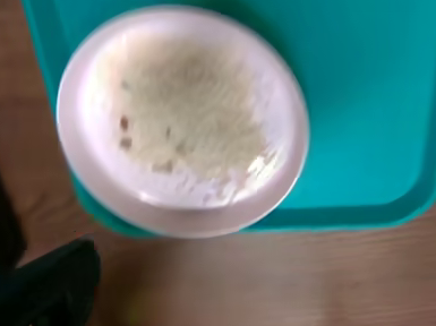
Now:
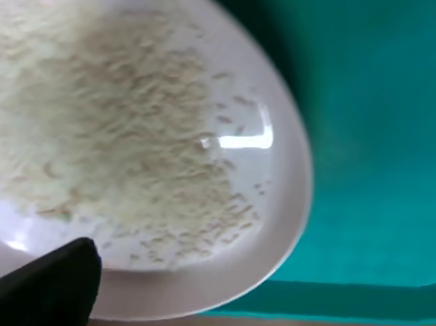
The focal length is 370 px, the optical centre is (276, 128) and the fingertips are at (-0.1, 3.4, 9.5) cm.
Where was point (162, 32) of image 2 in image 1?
[227, 55]
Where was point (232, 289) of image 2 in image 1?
[267, 207]
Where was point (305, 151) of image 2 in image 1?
[303, 109]
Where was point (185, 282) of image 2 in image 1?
[236, 209]
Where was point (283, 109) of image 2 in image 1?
[288, 85]
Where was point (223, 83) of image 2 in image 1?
[257, 78]
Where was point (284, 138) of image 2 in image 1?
[290, 104]
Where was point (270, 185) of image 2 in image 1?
[286, 134]
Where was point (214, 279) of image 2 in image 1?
[254, 204]
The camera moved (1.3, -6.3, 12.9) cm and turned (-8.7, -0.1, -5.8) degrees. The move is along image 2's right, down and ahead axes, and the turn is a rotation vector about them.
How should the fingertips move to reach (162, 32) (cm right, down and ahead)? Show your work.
In image 1: (227, 55)
Lens distortion: small
With the camera's turn undone = (227, 55) rotated by (8.7, 0.1, 5.8) degrees = (236, -10)
Shift in x = 236 − 162 = 74 px
Pixels from centre = 236 − 276 = -40 px
Depth = (focal length × move right − pixels from centre × move ahead) / shift = (370 × 1.3 − (-40) × 12.9) / 74 = (481 − (-516)) / 74 = 997 / 74 = 13.5 cm
Right of the camera = (x − centre x) × depth / focal length = (162 − 276) × 13.5 / 370 = -4.2 cm
Down from the camera = (y − centre y) × depth / focal length = (32 − 128) × 13.5 / 370 = -3.5 cm
From the fingertips = (right, down, depth) − fingertips = (-4.2, -3.5, 13.5) − (-0.1, 3.4, 9.5) = (-4.1, -6.9, 4.0) cm
Between the fingers? no
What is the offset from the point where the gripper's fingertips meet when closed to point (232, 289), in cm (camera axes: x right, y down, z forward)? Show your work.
In image 1: (267, 207)
Lens distortion: small
With the camera's turn undone = (267, 207) rotated by (8.7, 0.1, 5.8) degrees = (263, 149)
Shift in y = 149 − 289 = -140 px
Pixels from centre = 149 − 128 = 21 px
Depth = (focal length × move down − pixels from centre × move ahead) / shift = (370 × (-6.3) − 21 × 12.9) / (-140) = (-2331 − 270.9) / (-140) = -2601.9 / (-140) = 18.6 cm
Right of the camera = (x − centre x) × depth / focal length = (232 − 276) × 18.6 / 370 = -2.2 cm
Down from the camera = (y − centre y) × depth / focal length = (289 − 128) × 18.6 / 370 = 8.1 cm
From the fingertips = (right, down, depth) − fingertips = (-2.2, 8.1, 18.6) − (-0.1, 3.4, 9.5) = (-2.1, 4.7, 9.1) cm
Between the fingers? no
